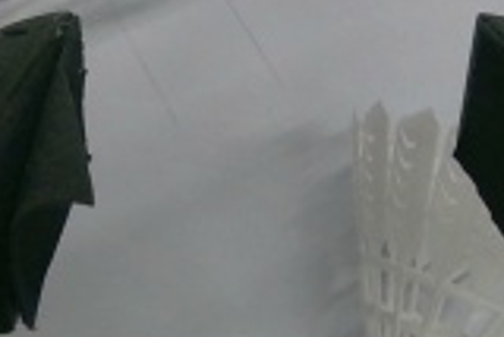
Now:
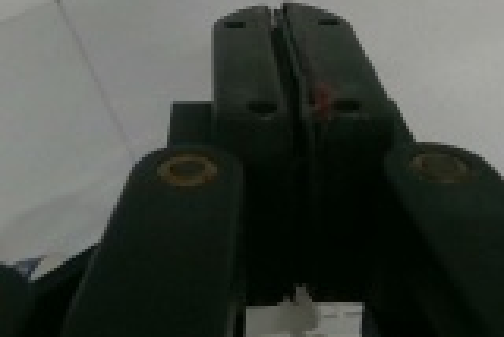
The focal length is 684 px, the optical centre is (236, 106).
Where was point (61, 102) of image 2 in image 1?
out of view
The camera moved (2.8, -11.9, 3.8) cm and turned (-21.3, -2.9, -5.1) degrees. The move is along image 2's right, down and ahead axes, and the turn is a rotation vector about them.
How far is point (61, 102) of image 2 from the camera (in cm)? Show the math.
In image 1: out of view, so can't triangulate
Depth by eye: about 13.3 cm
